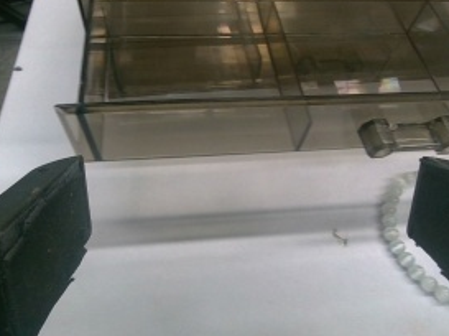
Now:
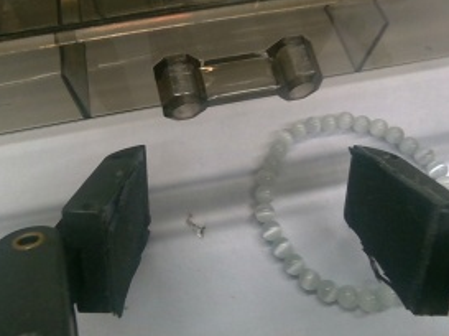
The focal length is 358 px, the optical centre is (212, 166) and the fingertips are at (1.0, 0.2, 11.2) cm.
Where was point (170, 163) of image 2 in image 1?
[316, 192]
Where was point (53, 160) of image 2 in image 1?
[228, 179]
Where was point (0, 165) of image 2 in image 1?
[189, 178]
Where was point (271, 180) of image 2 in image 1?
[394, 211]
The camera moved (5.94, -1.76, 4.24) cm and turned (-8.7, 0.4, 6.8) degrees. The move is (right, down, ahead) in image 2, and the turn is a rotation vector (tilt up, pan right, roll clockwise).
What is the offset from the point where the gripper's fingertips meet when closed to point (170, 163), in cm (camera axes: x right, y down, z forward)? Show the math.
Match in image 1: (316, 192)
Lens distortion: small
With the camera's turn undone = (316, 192) rotated by (8.7, -0.4, -6.8) degrees = (313, 125)
Parallax in x = 313 - 170 = 143 px
Pixels from centre = 313 - 212 = 101 px
Depth = (focal length * move right - pixels from centre * move ahead) / parallax = (358 * 5.94 - 101 * 4.24) / 143 = (2126.52 - 428.24) / 143 = 1698.28 / 143 = 11.9 cm
Right of the camera = (x - centre x) * depth / focal length = (170 - 212) * 11.9 / 358 = -1.4 cm
Down from the camera = (y - centre y) * depth / focal length = (163 - 166) * 11.9 / 358 = -0.1 cm
From the fingertips = (right, down, depth) - fingertips = (-1.4, -0.1, 11.9) - (1.0, 0.2, 11.2) = (-2.4, -0.3, 0.7) cm
Would the fingertips close on that exact spot? maybe
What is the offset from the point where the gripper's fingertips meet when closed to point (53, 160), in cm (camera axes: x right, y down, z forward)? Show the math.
Match in image 1: (228, 179)
Lens distortion: small
With the camera's turn undone = (228, 179) rotated by (8.7, -0.4, -6.8) degrees = (224, 123)
Parallax in x = 224 - 53 = 171 px
Pixels from centre = 224 - 212 = 12 px
Depth = (focal length * move right - pixels from centre * move ahead) / parallax = (358 * 5.94 - 12 * 4.24) / 171 = (2126.52 - 50.88) / 171 = 2075.64 / 171 = 12.1 cm
Right of the camera = (x - centre x) * depth / focal length = (53 - 212) * 12.1 / 358 = -5.4 cm
Down from the camera = (y - centre y) * depth / focal length = (160 - 166) * 12.1 / 358 = -0.2 cm
From the fingertips = (right, down, depth) - fingertips = (-5.4, -0.2, 12.1) - (1.0, 0.2, 11.2) = (-6.4, -0.4, 0.9) cm
Would the fingertips close on that exact spot? no
